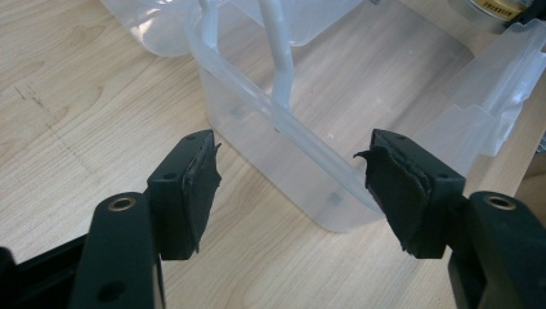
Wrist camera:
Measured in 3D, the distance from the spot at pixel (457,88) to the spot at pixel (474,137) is 18 centimeters.
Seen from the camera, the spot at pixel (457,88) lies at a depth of 32 centimeters.
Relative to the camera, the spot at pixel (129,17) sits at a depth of 30 centimeters.
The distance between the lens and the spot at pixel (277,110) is 15 centimeters.
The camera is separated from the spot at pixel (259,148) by 25 centimeters.
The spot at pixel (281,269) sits 21 centimeters from the camera.
